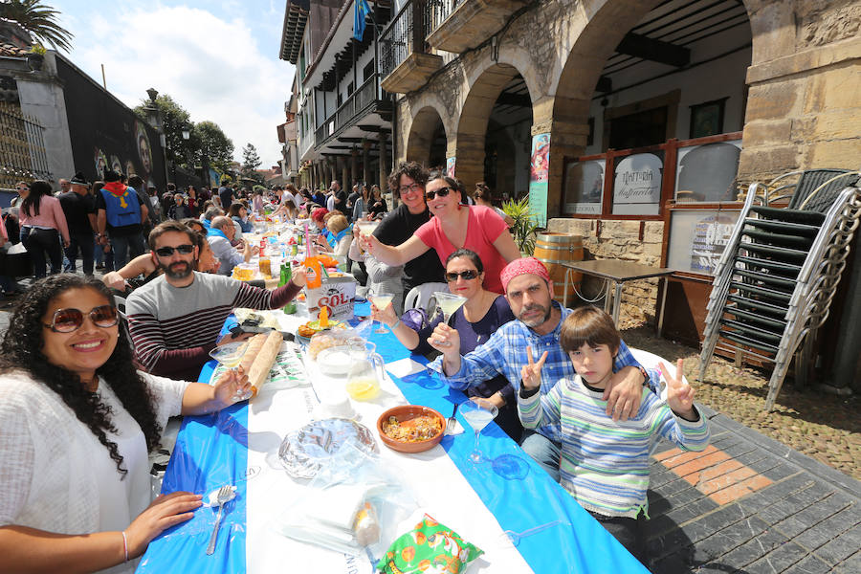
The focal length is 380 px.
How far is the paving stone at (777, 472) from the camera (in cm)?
266.4
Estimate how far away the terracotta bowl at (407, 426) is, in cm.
158.3
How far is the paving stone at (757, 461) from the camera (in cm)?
279.9
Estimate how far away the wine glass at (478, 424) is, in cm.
145.3
